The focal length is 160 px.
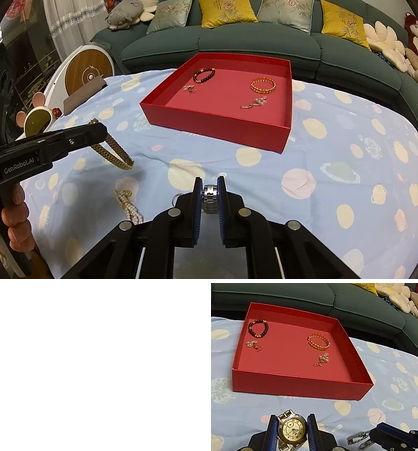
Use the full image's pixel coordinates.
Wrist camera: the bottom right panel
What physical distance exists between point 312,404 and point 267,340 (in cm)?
17.7

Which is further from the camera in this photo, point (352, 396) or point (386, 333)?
point (386, 333)

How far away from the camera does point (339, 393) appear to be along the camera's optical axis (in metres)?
0.284

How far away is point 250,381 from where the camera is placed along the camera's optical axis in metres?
0.225

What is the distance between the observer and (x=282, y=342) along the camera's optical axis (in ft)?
1.198

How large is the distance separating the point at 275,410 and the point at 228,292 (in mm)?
765

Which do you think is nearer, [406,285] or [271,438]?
[271,438]

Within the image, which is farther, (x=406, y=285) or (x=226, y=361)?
(x=406, y=285)

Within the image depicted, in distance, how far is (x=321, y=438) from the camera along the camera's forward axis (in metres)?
0.090

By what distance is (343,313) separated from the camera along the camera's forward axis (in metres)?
0.990

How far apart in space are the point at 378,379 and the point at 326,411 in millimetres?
193

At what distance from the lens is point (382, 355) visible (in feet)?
1.640

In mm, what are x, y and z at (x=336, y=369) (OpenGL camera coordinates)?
(50, -5, -364)

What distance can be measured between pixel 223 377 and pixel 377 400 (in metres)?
0.308

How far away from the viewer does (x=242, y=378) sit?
0.216 m

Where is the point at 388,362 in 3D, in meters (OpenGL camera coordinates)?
(0.235, 0.017, -0.484)

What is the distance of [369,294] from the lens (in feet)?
3.843
